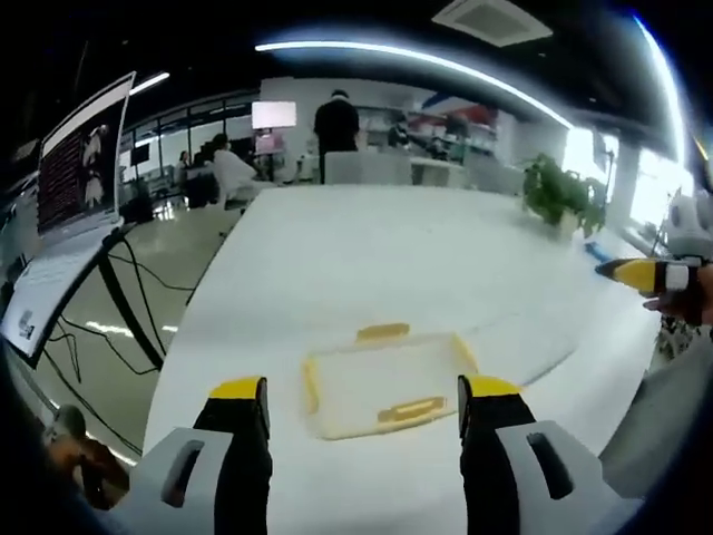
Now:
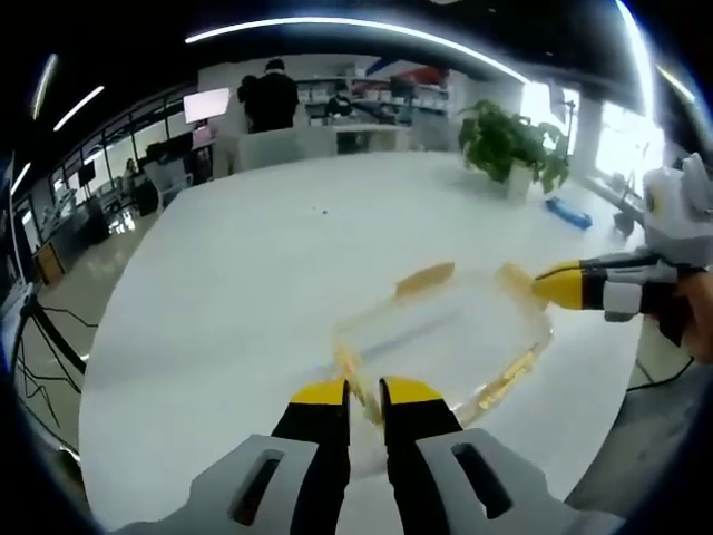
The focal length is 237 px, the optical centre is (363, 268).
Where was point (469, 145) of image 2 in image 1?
[530, 192]
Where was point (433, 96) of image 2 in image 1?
[483, 136]
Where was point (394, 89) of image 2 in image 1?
[449, 127]
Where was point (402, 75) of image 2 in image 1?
[455, 112]
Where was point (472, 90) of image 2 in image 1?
[518, 132]
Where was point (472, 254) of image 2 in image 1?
[539, 276]
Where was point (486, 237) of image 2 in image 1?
[545, 267]
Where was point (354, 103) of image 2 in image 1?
[409, 135]
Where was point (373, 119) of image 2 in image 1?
[425, 153]
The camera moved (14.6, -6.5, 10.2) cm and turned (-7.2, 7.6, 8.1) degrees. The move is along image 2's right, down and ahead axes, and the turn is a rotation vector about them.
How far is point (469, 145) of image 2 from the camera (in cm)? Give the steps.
Match in image 1: (530, 192)
Lens distortion: too large to triangulate
Estimated depth ≈ 63.2 cm
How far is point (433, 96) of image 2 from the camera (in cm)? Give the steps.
Match in image 1: (483, 136)
Lens distortion: too large to triangulate
Estimated depth ≈ 401.3 cm
